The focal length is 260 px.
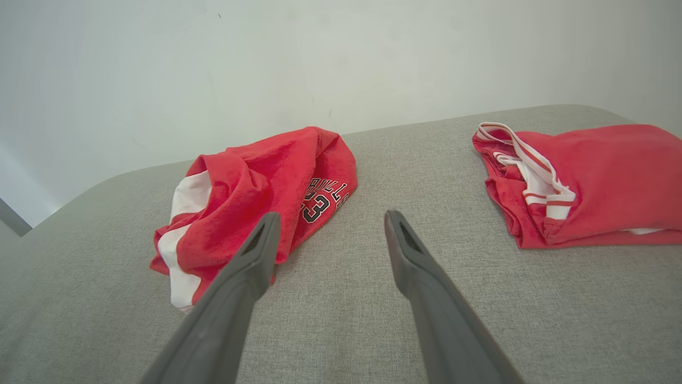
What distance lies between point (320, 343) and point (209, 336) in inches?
5.54

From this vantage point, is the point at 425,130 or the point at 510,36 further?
the point at 510,36

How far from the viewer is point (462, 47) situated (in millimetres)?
522

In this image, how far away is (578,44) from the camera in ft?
1.600

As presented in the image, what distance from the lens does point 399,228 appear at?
0.098m

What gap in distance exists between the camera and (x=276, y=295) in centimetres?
21.9

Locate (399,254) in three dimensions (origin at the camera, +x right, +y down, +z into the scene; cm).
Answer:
(2.0, 1.4, 8.9)

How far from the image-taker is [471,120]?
42.1 centimetres

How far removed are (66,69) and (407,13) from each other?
33.88 inches

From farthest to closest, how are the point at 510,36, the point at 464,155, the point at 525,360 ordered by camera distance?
the point at 510,36
the point at 464,155
the point at 525,360

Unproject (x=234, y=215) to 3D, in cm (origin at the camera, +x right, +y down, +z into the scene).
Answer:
(-8.7, 0.2, 20.9)

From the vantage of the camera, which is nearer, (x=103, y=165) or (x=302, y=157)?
(x=302, y=157)

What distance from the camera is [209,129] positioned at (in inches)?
27.34

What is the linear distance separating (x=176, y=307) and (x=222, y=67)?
57.3 centimetres

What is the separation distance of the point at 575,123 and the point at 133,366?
22.64 inches

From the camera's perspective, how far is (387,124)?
0.632 m

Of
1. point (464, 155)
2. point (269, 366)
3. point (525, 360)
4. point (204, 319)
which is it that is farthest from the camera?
point (464, 155)

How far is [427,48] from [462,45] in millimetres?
69

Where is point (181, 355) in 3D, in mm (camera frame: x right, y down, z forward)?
(-36, 32, 57)

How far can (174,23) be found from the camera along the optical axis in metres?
0.554

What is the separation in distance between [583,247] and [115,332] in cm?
40.1

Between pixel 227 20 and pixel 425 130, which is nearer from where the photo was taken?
pixel 425 130

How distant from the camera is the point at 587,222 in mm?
182
